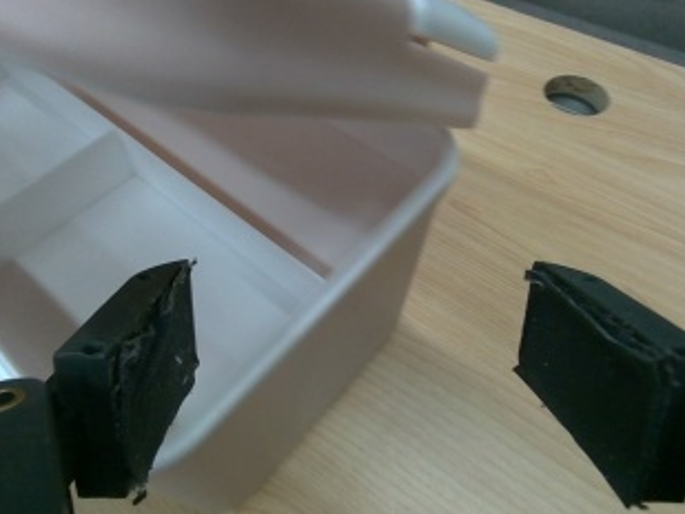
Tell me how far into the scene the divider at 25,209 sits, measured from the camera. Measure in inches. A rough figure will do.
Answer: The camera is 11 in from the divider at 25,209.
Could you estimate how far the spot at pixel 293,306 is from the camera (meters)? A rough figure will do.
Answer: That's 0.27 m.
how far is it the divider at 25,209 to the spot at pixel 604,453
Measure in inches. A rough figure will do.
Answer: approx 12 in
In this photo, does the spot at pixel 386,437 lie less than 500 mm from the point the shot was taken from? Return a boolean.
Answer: True
